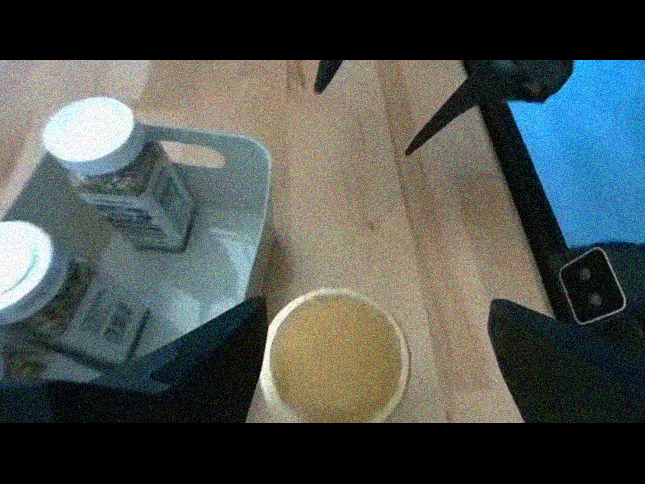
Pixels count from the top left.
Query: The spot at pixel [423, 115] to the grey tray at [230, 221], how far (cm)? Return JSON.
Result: {"estimate_cm": 20.9}
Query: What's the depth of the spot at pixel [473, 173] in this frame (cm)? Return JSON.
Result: {"estimate_cm": 32.5}
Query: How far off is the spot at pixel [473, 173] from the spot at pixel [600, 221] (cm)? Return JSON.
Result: {"estimate_cm": 110.5}
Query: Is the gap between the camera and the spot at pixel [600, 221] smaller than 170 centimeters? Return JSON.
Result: {"estimate": true}
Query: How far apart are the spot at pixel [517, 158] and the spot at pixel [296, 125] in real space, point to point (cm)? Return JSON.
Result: {"estimate_cm": 20.3}
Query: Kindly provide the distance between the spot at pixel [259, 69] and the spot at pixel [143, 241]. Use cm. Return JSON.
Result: {"estimate_cm": 22.4}
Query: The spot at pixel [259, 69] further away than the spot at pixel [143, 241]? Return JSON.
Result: {"estimate": true}
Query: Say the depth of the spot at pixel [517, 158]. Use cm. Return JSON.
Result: {"estimate_cm": 32.7}
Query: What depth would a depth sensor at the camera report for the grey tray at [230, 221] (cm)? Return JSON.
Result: {"estimate_cm": 29.8}
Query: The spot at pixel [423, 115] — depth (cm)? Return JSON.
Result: {"estimate_cm": 35.9}
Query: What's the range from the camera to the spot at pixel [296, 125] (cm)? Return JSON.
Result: {"estimate_cm": 35.4}
